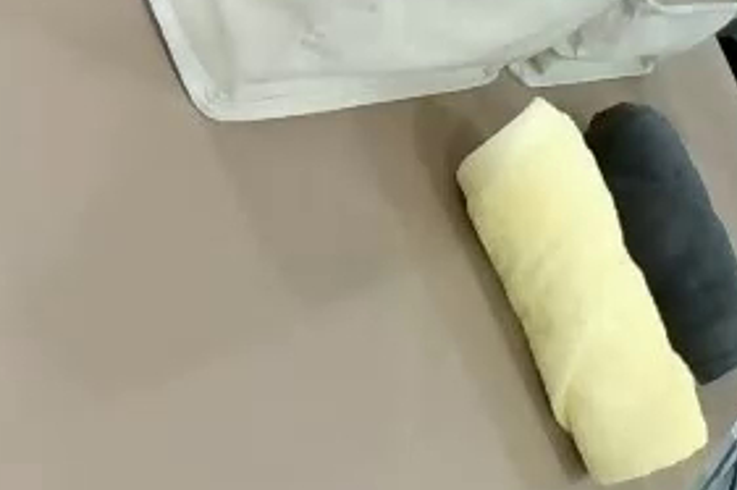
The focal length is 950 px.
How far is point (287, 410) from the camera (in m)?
0.398
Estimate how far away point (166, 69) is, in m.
0.403
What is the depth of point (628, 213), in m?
0.669
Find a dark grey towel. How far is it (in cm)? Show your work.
Pixel: (675, 231)
Endpoints: (615, 105), (735, 367)
Size in the image = sqrt((735 - 615)**2 + (367 - 105)**2) = 288 px
Real size ~ 20.9 cm
Distance from the camera = focal length * real size / size in the image = 950 * 20.9 / 288 = 68.9 cm
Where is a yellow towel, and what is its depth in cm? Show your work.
Pixel: (541, 210)
Endpoints: (503, 130), (655, 467)
Size in the image = sqrt((655 - 503)**2 + (467 - 130)**2) = 370 px
Real size ~ 20.8 cm
Distance from the camera = focal length * real size / size in the image = 950 * 20.8 / 370 = 53.4 cm
